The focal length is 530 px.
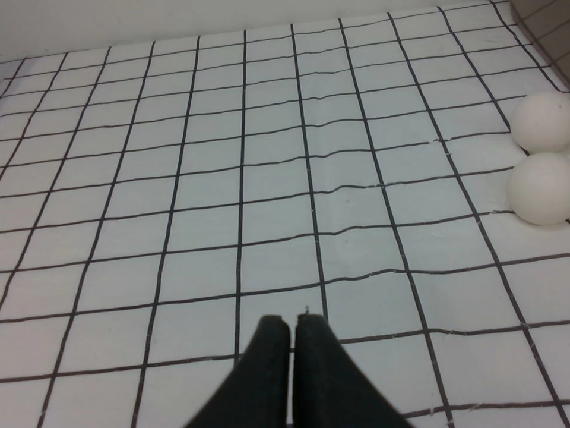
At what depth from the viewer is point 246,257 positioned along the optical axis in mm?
300

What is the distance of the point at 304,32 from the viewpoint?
1.644 feet

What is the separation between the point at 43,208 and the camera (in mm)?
354

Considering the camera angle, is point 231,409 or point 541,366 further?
point 541,366

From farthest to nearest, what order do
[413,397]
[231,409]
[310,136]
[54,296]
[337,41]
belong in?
[337,41], [310,136], [54,296], [413,397], [231,409]

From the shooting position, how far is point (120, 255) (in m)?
0.31

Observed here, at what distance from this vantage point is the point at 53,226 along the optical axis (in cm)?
33.9

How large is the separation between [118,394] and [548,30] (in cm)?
36.9

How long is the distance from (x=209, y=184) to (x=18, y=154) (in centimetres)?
16.3

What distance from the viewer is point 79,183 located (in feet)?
1.21

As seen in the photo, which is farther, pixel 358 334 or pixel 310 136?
pixel 310 136

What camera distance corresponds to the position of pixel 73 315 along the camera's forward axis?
0.28m

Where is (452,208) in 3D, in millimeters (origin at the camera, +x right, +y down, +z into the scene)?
(96, -3, 307)

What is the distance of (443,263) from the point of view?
10.94 inches

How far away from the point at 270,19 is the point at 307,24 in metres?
0.04

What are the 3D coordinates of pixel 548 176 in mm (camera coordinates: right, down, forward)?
(134, -19, 275)

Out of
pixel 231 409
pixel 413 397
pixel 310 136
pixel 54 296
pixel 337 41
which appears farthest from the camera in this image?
pixel 337 41

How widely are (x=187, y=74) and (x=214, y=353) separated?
11.28 inches

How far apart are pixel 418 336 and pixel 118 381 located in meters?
0.14

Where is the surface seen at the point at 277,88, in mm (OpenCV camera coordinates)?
(-6, -101, 432)

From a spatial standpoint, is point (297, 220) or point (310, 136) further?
point (310, 136)

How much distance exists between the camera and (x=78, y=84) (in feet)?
1.56

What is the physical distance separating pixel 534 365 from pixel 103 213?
10.17 inches
